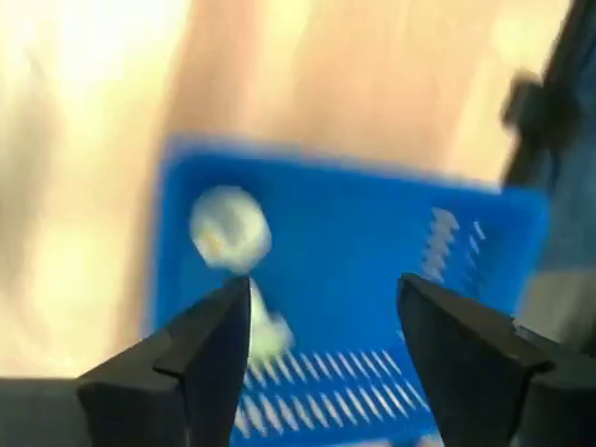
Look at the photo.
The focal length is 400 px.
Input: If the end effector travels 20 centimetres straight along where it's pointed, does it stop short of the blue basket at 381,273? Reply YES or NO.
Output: NO
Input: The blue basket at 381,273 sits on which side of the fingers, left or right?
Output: right
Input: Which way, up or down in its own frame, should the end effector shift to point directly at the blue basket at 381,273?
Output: down
